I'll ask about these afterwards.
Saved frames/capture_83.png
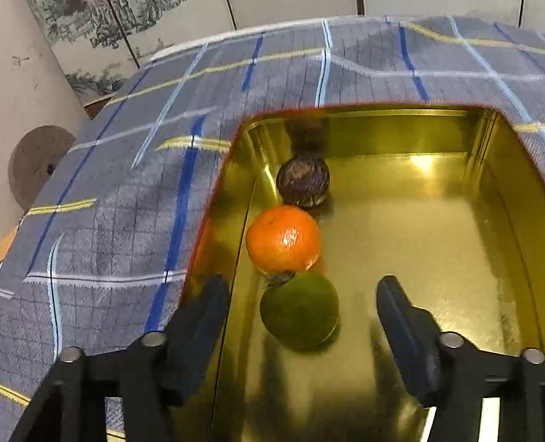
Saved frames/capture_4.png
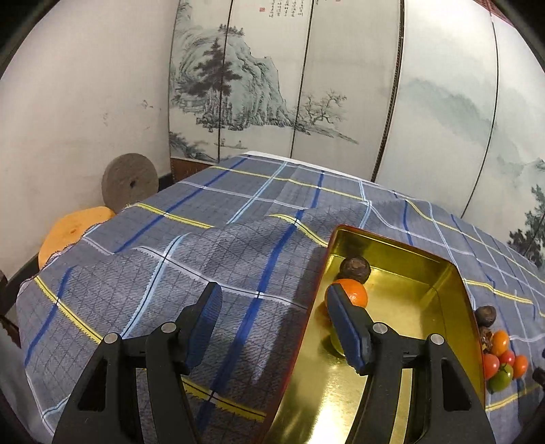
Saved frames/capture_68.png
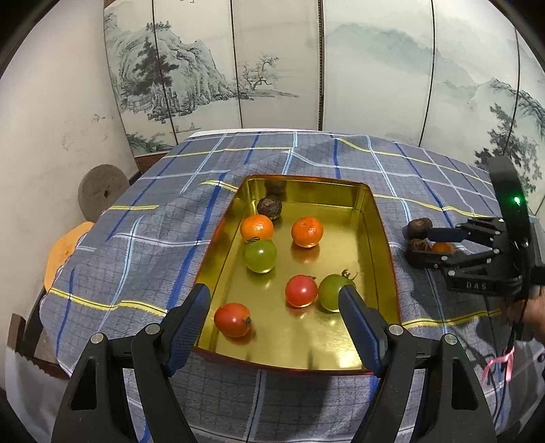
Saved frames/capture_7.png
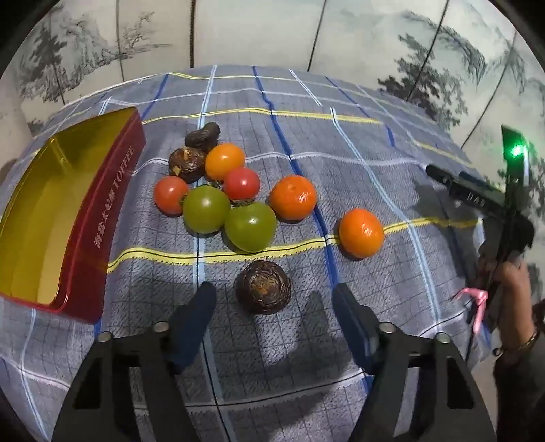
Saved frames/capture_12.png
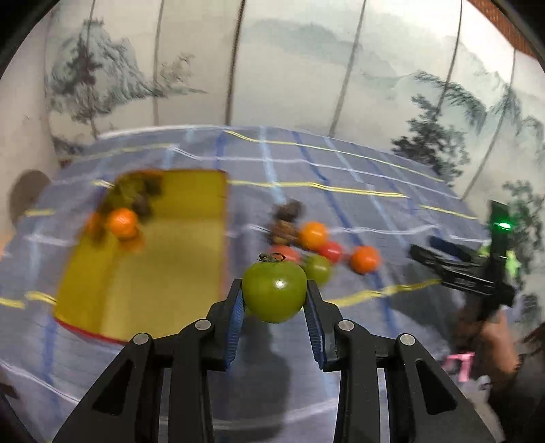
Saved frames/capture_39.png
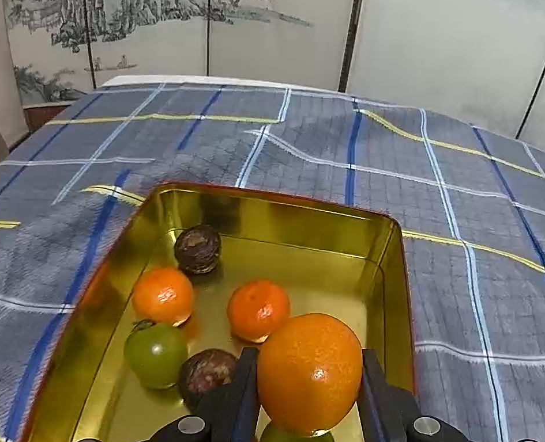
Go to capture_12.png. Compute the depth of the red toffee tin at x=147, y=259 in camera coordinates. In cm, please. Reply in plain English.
Roughly 21.6 cm from the viewpoint.
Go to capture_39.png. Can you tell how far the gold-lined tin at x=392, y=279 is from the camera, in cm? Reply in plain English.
Maybe 21.7 cm.
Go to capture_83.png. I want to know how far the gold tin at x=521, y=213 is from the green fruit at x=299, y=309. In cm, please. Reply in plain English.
About 13.9 cm, straight-line.
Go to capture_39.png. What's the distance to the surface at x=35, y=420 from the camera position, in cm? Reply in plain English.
12.1 cm from the camera.
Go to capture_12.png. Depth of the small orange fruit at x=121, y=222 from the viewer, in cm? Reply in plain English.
21.0 cm from the camera.
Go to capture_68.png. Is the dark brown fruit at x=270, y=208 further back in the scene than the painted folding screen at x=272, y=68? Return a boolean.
False
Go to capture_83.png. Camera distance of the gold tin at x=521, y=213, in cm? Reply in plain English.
Roughly 13.1 cm.
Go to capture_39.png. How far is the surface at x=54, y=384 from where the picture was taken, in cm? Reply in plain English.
About 14.0 cm.
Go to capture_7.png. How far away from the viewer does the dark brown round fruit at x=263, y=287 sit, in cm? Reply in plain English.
Around 12.3 cm.
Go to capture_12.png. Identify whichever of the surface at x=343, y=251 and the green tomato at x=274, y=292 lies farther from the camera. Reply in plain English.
It would be the surface at x=343, y=251.
